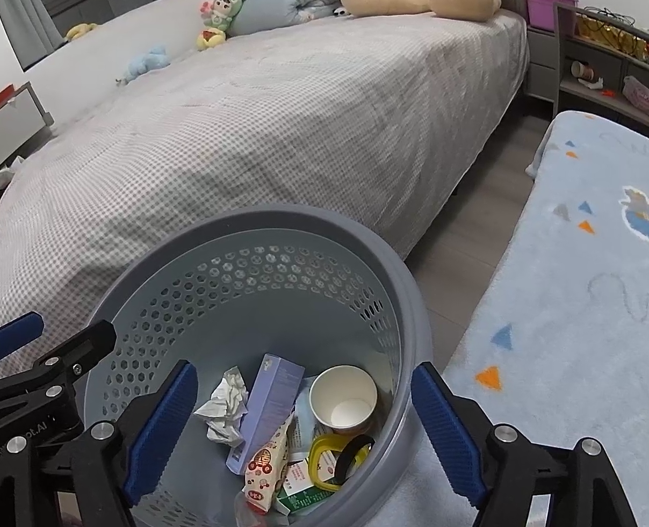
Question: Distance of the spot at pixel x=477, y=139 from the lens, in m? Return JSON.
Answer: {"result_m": 0.797}

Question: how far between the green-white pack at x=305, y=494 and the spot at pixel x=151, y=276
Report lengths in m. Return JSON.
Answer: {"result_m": 0.277}

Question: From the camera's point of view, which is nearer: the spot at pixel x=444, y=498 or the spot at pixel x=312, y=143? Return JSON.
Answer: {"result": "spot at pixel x=444, y=498"}

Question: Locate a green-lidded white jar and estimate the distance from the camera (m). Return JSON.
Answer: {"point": null, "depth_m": null}

